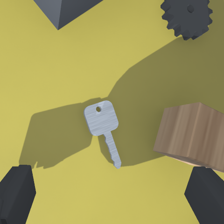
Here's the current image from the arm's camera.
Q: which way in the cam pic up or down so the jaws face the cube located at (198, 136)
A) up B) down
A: A
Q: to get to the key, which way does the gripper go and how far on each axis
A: left: 0.003 m, then up: 0.012 m, then forward: 0.037 m
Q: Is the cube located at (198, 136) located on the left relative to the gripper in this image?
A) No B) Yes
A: A
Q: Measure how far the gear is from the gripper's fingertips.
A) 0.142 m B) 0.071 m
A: A
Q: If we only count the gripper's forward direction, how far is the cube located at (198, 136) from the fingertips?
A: 0.019 m
